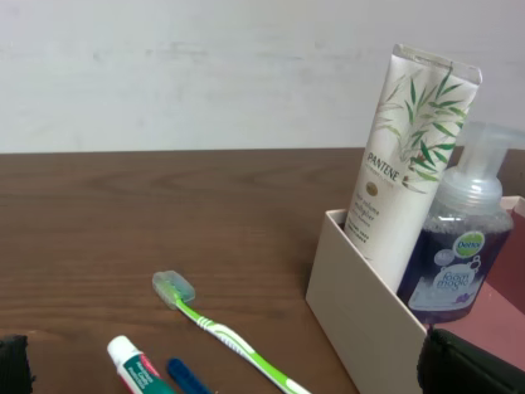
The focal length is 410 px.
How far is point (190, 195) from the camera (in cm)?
50.9
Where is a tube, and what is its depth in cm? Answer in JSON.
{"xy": [129, 364], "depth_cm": 26.7}
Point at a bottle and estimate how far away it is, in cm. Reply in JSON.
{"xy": [431, 86], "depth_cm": 22.8}
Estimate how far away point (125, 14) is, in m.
0.52
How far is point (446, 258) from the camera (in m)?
0.30
